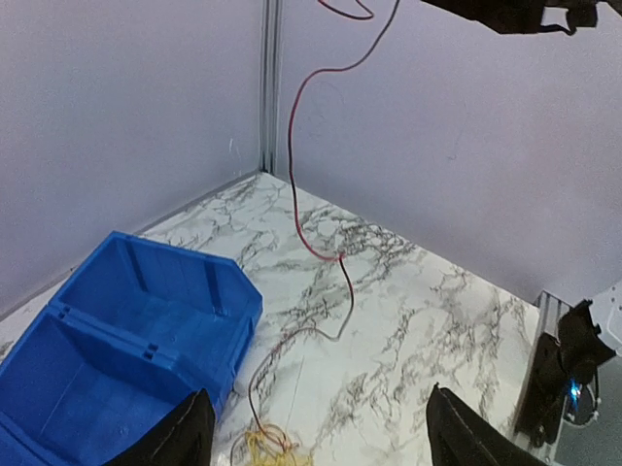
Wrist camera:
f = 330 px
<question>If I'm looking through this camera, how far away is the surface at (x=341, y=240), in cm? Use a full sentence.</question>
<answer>The distance between the lens and the surface at (x=341, y=240) is 61.9 cm.</answer>
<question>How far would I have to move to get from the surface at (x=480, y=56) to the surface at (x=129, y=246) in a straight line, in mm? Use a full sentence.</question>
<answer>The Euclidean distance from the surface at (x=480, y=56) to the surface at (x=129, y=246) measures 617 mm.</answer>
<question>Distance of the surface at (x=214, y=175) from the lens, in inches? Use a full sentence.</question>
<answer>From the viewpoint of this photo, the surface at (x=214, y=175) is 28.6 in away.</answer>
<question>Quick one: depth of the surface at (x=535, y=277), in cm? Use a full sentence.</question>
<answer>The range from the camera to the surface at (x=535, y=277) is 54.8 cm.</answer>
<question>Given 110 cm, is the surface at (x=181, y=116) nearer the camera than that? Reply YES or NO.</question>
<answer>YES</answer>
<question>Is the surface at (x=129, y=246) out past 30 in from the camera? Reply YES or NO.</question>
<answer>NO</answer>
